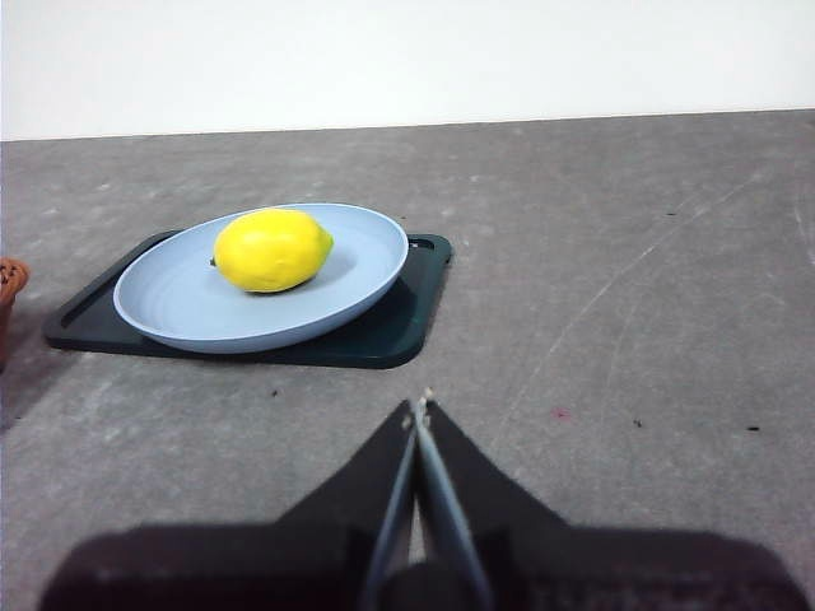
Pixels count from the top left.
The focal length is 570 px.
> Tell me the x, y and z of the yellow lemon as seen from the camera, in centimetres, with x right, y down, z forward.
(-9.9, -3.7, 38.5)
